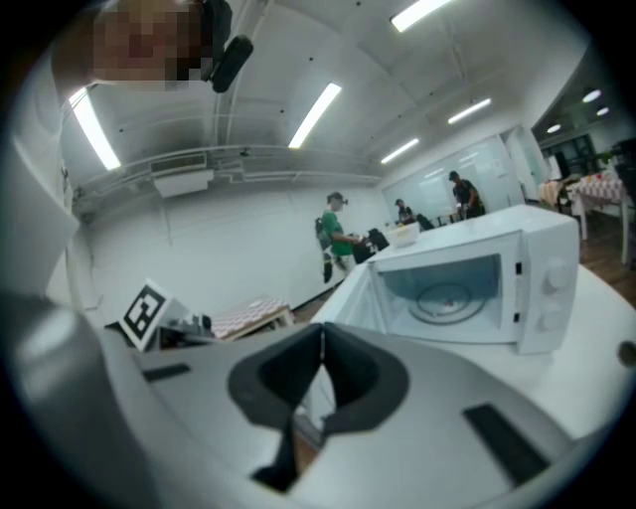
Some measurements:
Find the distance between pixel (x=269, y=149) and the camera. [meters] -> Roughly 2.83 metres.
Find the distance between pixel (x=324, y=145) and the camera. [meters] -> Roughly 3.77 metres.
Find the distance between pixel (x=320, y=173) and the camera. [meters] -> Roughly 3.36 metres.
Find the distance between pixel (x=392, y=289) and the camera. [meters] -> Roughly 0.46 metres.
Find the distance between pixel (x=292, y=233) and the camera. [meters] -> Roughly 3.28 metres.
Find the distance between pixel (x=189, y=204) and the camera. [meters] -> Roughly 2.23 metres.
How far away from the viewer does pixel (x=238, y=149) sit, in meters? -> 2.43 metres or so.
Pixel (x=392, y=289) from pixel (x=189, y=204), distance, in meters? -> I'd say 3.40 metres.
